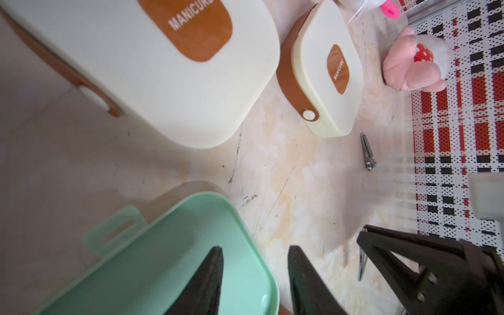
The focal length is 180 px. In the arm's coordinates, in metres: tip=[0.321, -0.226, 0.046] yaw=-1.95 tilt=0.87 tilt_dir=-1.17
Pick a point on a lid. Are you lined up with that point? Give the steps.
Lid: at (177, 259)
Going straight down, the gripper lands at: (227, 241)
Offset right in the picture ≈ -0.032 m
Offset up in the picture ≈ -0.002 m
Picture right, in the arm's axes = (cos(yaw), sin(yaw)) = (cos(-1.95), sin(-1.95)) = (-0.370, -0.929)
Picture up, in the arm's axes = (-sin(yaw), cos(yaw)) = (0.929, -0.370)
Move = offset right * picture right + offset up * picture up = -0.032 * (-0.370, -0.929) + (-0.002) * (0.929, -0.370) = (0.010, 0.030) m
Goal = tip + move = (0.321, -0.226) + (0.010, 0.030) = (0.331, -0.196) m
Distance to move = sqrt(0.010^2 + 0.030^2) = 0.032 m
Lined up (within 0.02 m)? 0.032 >= 0.02, so no
